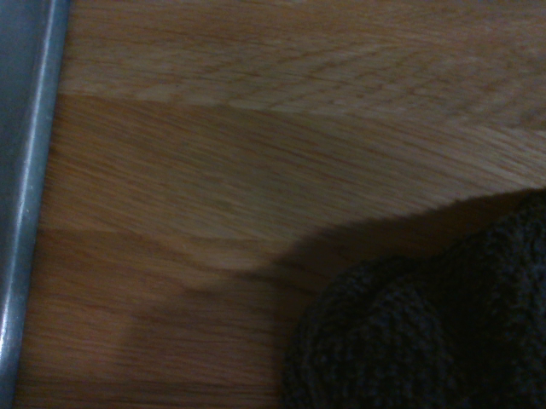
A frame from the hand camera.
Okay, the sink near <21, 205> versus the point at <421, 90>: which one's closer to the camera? the sink near <21, 205>
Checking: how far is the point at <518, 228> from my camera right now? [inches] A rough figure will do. about 7 in
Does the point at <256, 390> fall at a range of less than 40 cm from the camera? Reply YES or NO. YES
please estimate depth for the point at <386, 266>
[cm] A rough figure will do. about 18 cm
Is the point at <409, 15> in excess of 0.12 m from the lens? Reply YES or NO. YES
